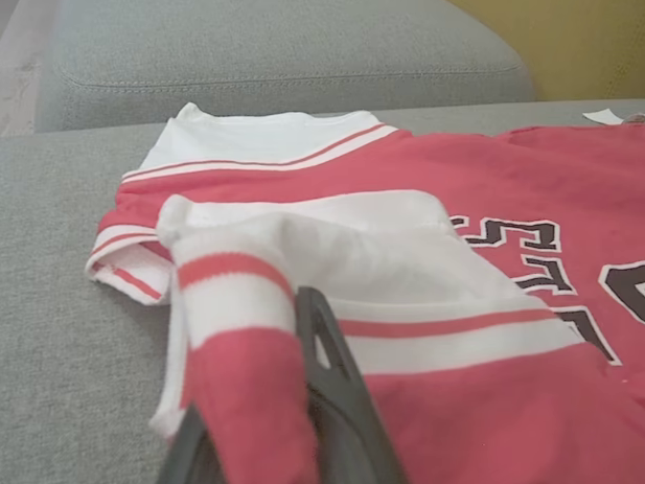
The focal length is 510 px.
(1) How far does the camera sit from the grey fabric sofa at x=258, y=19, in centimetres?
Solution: The camera is 55.4 centimetres from the grey fabric sofa at x=258, y=19.
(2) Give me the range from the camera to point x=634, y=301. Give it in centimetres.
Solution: Roughly 21.5 centimetres from the viewpoint.
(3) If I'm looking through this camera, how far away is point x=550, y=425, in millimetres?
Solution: 127 millimetres.
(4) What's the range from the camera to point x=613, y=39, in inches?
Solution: About 22.9 inches from the camera.
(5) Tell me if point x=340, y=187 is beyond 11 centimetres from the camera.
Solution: Yes.
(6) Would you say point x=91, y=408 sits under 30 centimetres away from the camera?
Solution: Yes.
